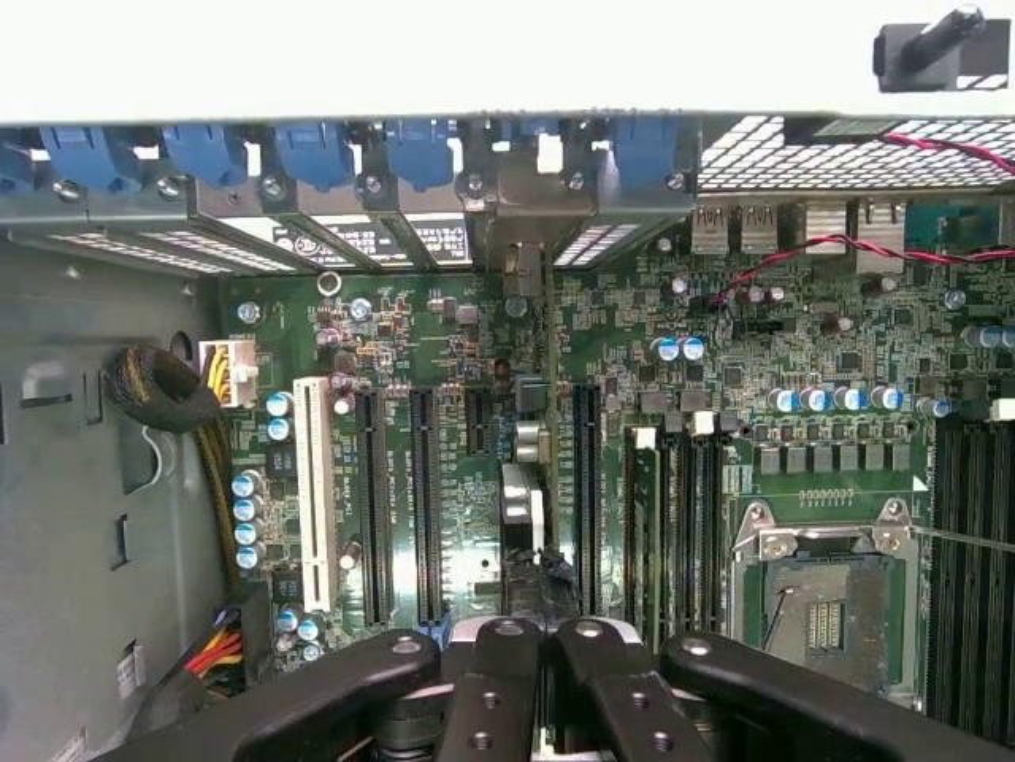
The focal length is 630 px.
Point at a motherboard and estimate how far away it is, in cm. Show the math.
Pixel: (714, 440)
Endpoints: (232, 421), (935, 463)
Apparent span = sqrt((935 - 232)^2 + (463 - 421)^2) = 704 px
Physical span: about 27.3 cm
Depth = focal length * physical span / apparent span = 630 * 27.3 / 704 = 24.4 cm
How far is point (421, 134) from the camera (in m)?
0.112
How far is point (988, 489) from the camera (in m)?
0.244
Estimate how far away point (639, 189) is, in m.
0.125
